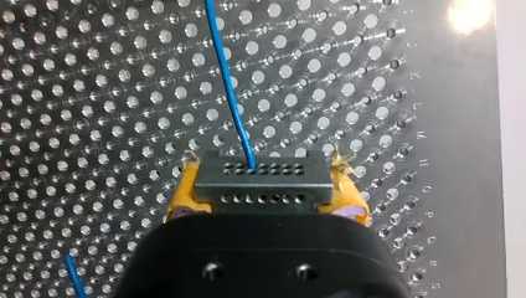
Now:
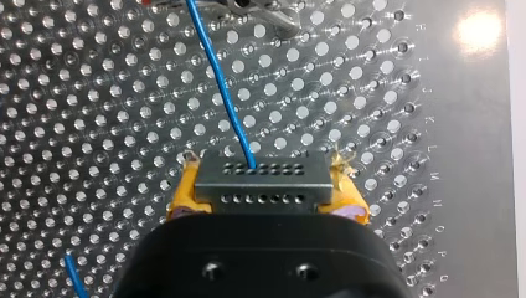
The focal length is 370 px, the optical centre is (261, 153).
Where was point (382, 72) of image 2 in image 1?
[370, 58]
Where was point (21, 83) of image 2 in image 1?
[7, 74]
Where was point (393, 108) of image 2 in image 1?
[382, 95]
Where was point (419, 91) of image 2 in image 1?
[407, 77]
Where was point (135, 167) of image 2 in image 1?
[124, 157]
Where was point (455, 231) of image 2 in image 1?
[444, 217]
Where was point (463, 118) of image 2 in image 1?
[451, 104]
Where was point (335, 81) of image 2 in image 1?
[323, 68]
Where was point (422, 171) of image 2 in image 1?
[411, 158]
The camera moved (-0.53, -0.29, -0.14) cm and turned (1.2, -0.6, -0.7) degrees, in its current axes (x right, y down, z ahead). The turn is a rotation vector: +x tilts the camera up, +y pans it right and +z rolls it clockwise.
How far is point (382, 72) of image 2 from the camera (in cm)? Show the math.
Match in image 1: (370, 58)
Lens distortion: small
Corrected for the turn = (370, 58) rotated by (-1.2, 0.6, 0.7) degrees = (375, 67)
Disparity in x = 375 − 382 = -7 px, too small to triangulate
Depth ≈ 25.1 cm
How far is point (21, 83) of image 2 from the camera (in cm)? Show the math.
Match in image 1: (7, 74)
Lens distortion: small
Corrected for the turn = (7, 74) rotated by (-1.2, 0.6, 0.7) degrees = (15, 80)
Disparity in x = 15 − 21 = -6 px, too small to triangulate
Depth ≈ 30.7 cm
